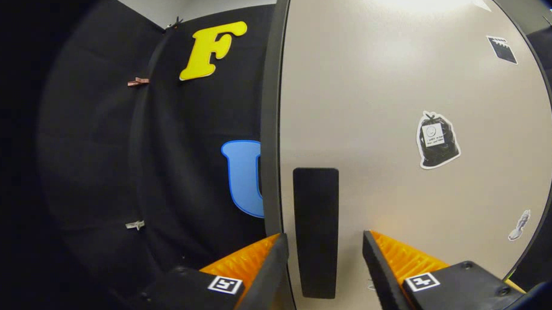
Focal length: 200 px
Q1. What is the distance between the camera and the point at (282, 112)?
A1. Looks like 16.1 centimetres.

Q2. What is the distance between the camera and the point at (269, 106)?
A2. Looks like 16.7 centimetres.

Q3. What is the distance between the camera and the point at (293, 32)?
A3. Looks like 15.8 centimetres.

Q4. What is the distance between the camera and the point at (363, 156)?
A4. Looks like 14.1 centimetres.

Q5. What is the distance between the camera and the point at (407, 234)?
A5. Looks like 12.9 centimetres.

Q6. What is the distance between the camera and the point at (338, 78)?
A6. Looks like 14.5 centimetres.

